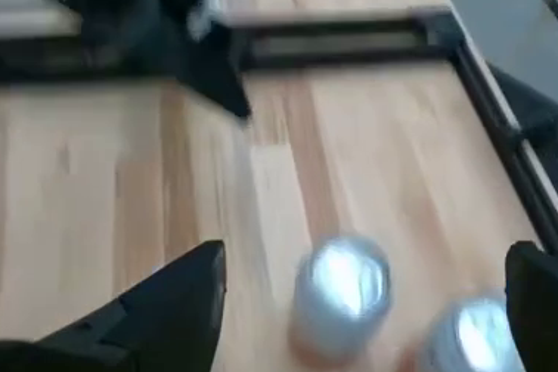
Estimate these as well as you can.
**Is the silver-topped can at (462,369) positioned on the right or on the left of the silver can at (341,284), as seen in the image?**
Right

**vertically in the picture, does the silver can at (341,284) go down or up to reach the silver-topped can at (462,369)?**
Down

